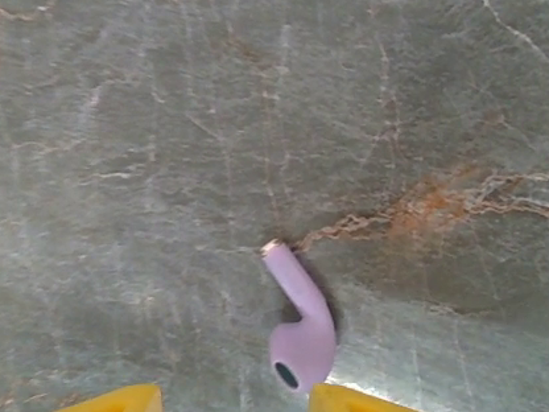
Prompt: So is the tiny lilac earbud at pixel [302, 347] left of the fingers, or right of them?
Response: That's right.

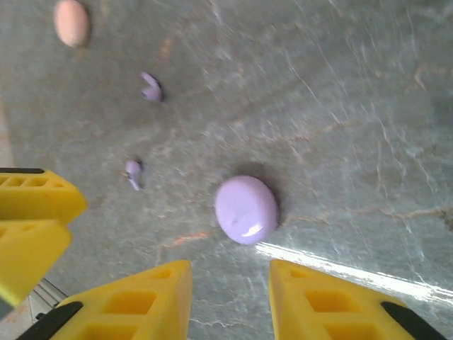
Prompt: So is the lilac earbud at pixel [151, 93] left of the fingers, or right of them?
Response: That's left.

